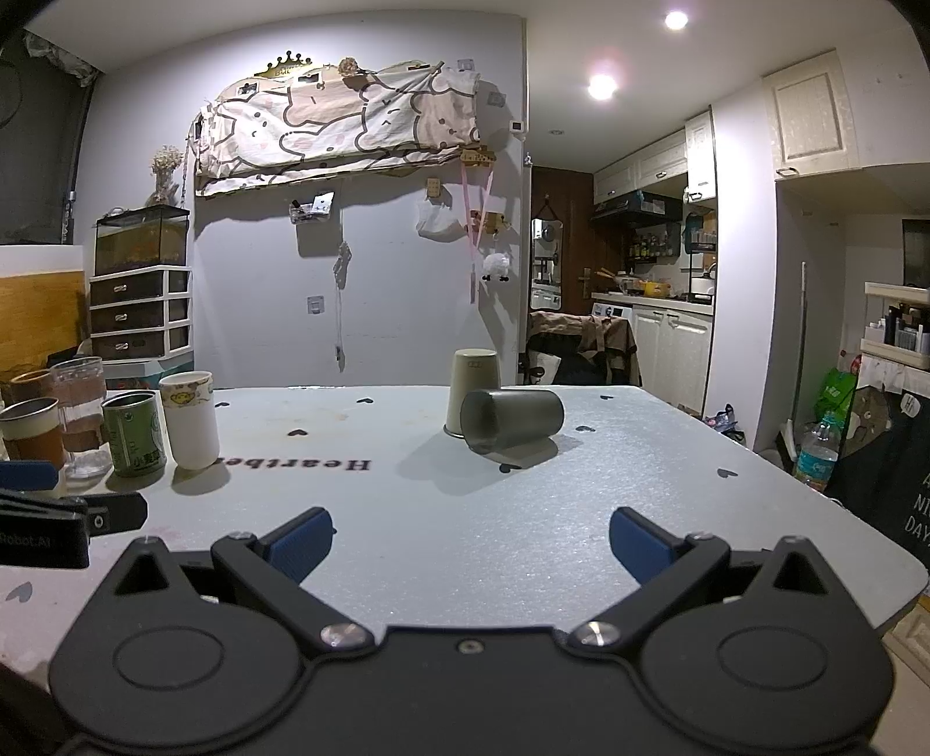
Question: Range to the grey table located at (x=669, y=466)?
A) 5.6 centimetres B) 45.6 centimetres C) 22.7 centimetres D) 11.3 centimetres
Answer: B) 45.6 centimetres

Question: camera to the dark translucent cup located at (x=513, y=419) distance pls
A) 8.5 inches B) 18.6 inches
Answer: B) 18.6 inches

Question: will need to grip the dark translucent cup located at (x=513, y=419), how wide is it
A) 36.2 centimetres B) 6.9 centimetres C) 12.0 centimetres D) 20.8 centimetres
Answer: B) 6.9 centimetres

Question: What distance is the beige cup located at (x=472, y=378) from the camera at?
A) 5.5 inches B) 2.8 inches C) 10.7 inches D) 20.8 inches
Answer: D) 20.8 inches

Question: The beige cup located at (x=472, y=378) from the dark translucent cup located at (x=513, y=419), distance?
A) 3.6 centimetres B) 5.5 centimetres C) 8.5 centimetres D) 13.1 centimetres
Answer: C) 8.5 centimetres

